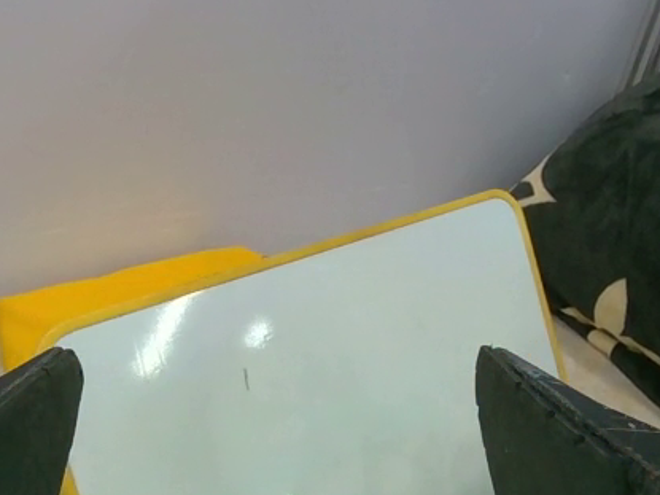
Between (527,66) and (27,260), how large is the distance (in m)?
0.621

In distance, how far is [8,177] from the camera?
62.1 cm

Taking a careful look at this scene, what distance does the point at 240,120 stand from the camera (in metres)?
0.711

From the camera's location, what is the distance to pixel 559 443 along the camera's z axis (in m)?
0.109

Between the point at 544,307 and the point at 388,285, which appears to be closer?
the point at 388,285

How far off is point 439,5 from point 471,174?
235mm

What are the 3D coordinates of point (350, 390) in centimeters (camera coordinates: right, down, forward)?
(1.1, 8.0, 38.5)

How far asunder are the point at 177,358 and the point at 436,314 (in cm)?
17.4

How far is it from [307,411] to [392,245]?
4.44 inches

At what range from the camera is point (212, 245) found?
30.35 inches

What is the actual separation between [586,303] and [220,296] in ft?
1.715

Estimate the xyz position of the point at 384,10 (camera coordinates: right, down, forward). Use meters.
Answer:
(0.054, -0.245, 0.728)

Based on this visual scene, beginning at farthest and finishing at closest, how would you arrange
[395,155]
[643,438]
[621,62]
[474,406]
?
[621,62] > [395,155] > [474,406] > [643,438]

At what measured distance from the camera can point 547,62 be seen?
2.872 ft

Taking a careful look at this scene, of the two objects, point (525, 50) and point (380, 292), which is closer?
point (380, 292)

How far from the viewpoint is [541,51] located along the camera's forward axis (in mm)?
863

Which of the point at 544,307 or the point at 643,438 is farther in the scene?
the point at 544,307

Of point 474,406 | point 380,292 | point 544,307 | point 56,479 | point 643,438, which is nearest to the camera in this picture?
point 643,438

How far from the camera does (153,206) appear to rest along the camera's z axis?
0.710m

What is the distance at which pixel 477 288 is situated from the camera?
0.454 m

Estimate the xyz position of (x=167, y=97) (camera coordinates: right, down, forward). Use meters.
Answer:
(-0.158, -0.144, 0.660)

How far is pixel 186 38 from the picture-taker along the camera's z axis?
641mm

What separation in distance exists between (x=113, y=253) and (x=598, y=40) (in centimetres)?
65.0
